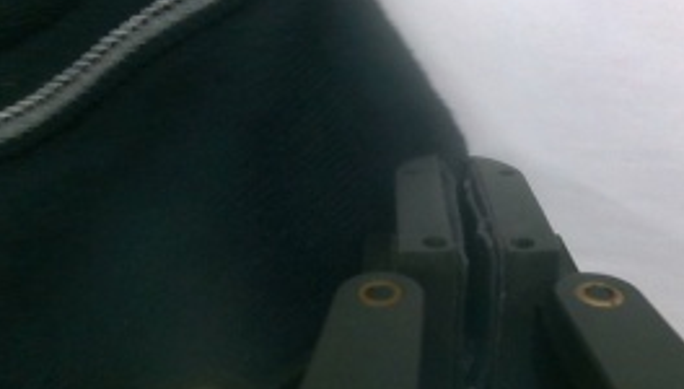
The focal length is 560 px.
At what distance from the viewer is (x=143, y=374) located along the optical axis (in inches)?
3.71

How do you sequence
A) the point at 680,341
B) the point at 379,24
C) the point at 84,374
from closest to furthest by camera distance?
1. the point at 680,341
2. the point at 84,374
3. the point at 379,24

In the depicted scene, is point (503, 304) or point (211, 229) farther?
point (211, 229)

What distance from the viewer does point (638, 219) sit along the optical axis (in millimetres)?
110

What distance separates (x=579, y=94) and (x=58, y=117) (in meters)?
0.11

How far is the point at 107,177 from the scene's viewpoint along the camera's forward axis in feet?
0.34

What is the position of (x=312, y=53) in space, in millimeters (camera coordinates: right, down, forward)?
(-6, -29, 114)

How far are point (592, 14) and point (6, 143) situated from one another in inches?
5.02

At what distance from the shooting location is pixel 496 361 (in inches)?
3.17

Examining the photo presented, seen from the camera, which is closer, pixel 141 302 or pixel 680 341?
pixel 680 341

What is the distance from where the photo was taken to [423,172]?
0.10m

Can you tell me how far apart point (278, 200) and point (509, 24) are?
7.3cm

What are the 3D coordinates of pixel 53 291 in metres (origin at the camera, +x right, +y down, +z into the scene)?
(-0.048, 0.016, 0.100)

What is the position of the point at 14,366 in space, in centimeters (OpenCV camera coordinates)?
(-5.2, 2.8, 9.7)

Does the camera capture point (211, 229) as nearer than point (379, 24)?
Yes

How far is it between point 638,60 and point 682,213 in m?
0.04

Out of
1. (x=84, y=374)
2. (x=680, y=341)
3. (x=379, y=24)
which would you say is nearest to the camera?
(x=680, y=341)

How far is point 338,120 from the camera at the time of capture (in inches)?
4.21

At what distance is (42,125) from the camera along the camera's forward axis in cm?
10.9

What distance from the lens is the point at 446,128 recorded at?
0.12 meters

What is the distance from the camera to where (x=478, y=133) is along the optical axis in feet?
0.38

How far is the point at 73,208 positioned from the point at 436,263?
66 mm

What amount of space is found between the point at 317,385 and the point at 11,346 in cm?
6.6
